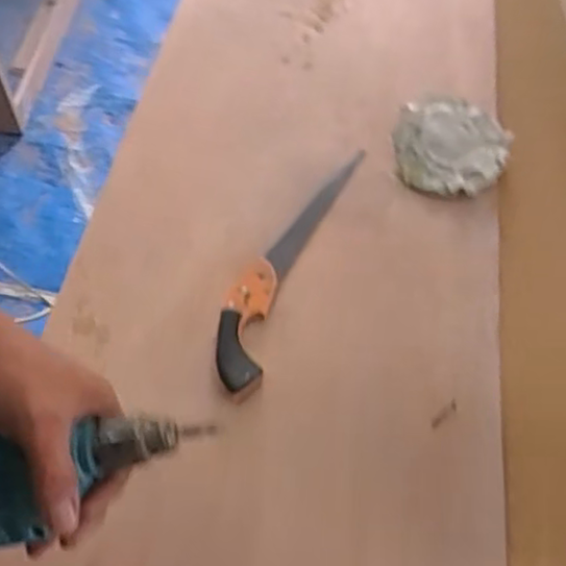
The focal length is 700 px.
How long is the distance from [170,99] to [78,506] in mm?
737

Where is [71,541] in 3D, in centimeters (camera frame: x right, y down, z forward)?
(-13.4, 16.4, 45.2)

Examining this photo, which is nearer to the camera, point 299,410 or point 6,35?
point 299,410

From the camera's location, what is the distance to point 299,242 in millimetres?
858

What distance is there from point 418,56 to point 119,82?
1120 millimetres

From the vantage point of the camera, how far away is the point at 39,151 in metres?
1.769

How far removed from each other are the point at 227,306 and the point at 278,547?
0.261 m

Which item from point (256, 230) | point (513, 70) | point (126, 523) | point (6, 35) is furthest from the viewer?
point (6, 35)

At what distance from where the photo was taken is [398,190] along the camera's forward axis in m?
0.912

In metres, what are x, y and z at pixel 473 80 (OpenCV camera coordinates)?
(0.281, -0.298, 1.010)

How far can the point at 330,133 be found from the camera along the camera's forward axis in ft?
3.250

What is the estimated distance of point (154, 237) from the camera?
2.862 feet

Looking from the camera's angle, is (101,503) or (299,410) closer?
(101,503)

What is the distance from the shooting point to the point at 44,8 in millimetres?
2060

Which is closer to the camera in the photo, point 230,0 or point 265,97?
point 265,97

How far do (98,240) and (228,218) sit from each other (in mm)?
164

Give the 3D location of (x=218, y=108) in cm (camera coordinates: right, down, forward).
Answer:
(-9.6, -25.9, 103.0)

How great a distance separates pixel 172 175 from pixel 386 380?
1.338 ft

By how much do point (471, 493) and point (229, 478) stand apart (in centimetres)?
24.1

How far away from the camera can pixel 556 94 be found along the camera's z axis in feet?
3.109

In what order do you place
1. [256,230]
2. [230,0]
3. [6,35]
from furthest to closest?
[6,35], [230,0], [256,230]

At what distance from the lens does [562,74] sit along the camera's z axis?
0.956m

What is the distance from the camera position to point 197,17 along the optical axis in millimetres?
1127
